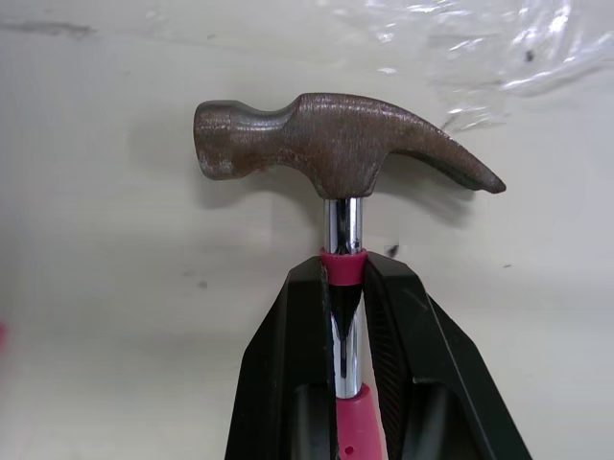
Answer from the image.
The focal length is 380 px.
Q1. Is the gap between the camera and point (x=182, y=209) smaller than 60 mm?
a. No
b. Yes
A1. a.

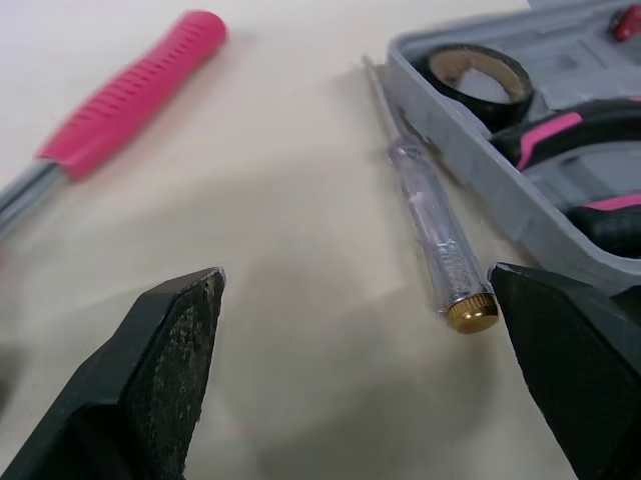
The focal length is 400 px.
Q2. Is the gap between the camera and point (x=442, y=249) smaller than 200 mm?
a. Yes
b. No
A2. a.

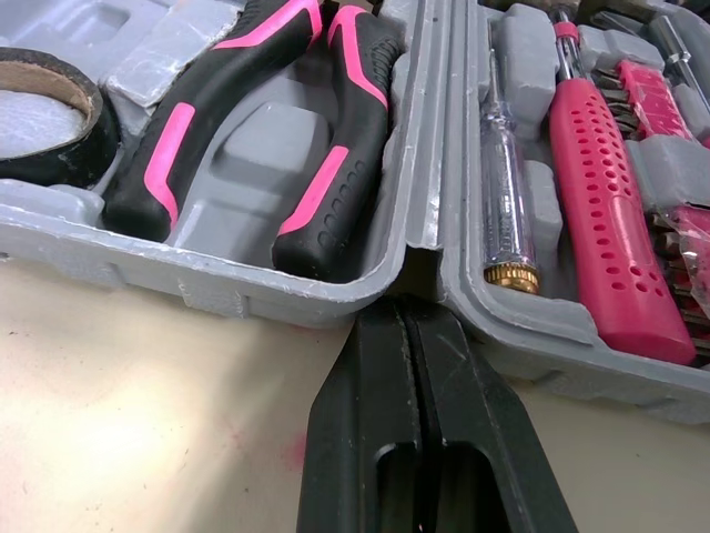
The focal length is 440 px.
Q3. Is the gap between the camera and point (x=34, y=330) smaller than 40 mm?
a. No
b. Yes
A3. a.

